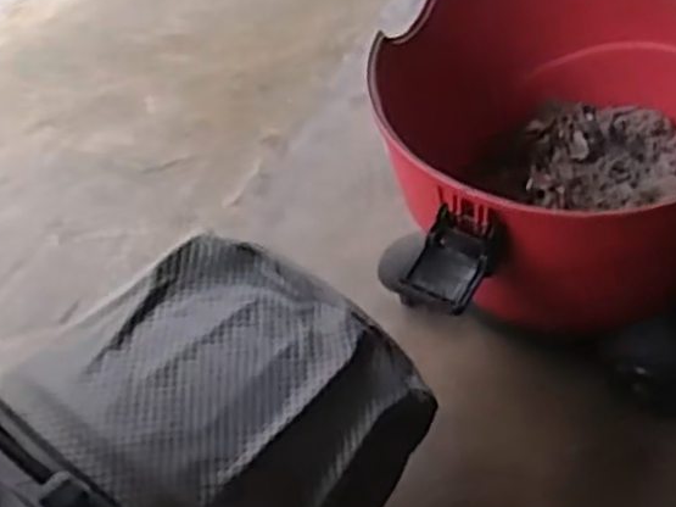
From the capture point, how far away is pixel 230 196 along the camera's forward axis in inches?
44.93

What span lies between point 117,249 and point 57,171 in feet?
0.803

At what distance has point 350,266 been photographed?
986 mm

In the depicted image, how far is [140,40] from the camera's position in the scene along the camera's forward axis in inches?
62.48

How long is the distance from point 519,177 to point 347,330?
451 millimetres

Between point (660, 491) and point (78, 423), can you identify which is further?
point (660, 491)

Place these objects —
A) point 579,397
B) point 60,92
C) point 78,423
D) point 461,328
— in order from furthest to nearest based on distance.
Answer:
1. point 60,92
2. point 461,328
3. point 579,397
4. point 78,423

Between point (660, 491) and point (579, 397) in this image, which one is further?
point (579, 397)

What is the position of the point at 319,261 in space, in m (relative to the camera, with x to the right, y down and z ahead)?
(-0.018, 0.010, 1.053)

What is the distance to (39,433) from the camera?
21.38 inches

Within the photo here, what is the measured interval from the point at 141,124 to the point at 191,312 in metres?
0.827

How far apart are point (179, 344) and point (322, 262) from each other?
1.622 feet

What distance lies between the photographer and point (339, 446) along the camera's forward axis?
55.3 cm

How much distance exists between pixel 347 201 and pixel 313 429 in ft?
1.900

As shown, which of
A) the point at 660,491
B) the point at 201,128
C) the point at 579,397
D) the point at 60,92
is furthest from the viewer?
the point at 60,92

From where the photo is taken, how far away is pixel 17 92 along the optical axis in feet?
5.276

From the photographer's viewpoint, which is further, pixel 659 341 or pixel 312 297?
pixel 659 341

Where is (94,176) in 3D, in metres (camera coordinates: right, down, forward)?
(-0.315, -0.100, 1.283)

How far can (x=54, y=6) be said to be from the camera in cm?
184.3

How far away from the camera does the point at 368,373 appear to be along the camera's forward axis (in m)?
0.560

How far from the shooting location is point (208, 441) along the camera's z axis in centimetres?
53.2

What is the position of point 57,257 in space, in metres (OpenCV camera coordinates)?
(-0.332, 0.009, 1.173)

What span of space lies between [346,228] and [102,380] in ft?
1.815
